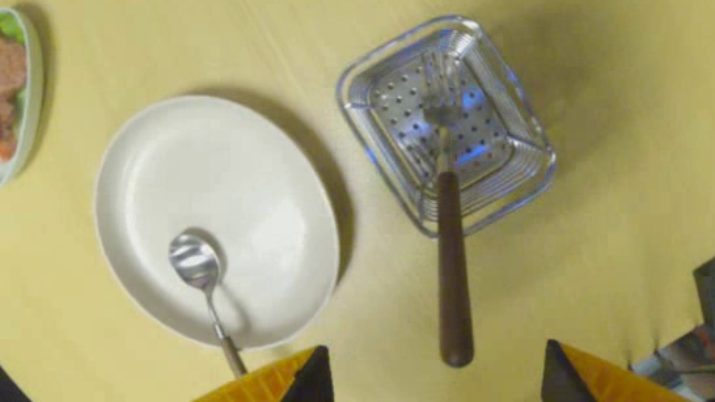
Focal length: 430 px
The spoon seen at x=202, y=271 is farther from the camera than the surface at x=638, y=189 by 5.0 centimetres.
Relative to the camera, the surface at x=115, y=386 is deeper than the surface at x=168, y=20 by 9.2 centimetres.
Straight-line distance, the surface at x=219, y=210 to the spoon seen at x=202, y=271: 5.7 centimetres.
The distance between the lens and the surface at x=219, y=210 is 30.9 centimetres.
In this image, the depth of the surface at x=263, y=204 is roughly 30.1 centimetres.
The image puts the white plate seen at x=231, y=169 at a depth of 29.9 centimetres.
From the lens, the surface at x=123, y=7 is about 29.6 centimetres away.
